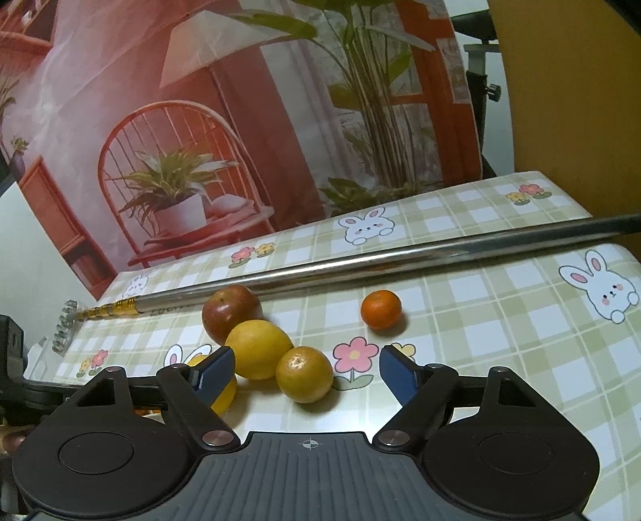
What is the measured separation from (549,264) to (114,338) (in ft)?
2.012

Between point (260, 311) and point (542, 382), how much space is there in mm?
274

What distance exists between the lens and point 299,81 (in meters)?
0.487

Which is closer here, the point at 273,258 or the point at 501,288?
the point at 501,288

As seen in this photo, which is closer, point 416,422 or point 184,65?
point 416,422

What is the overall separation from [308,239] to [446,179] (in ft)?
1.224

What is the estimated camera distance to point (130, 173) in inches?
23.57

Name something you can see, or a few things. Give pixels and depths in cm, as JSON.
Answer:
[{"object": "greenish-yellow citrus", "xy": [305, 374], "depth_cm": 22.1}, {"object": "small mandarin", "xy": [380, 308], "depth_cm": 25.7}]

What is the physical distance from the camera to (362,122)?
53.6 centimetres

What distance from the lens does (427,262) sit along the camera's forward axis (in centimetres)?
29.3

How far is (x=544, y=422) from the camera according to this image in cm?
4.9

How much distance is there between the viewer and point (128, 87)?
1.519 feet

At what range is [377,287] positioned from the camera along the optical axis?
0.313m

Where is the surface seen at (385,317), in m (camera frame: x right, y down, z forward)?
(0.066, 0.031, 0.255)

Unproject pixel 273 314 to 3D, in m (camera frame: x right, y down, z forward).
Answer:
(-0.040, 0.038, 0.340)

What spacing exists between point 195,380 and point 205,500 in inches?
2.69

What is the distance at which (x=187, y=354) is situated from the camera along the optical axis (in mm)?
337

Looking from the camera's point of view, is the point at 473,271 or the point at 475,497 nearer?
the point at 475,497
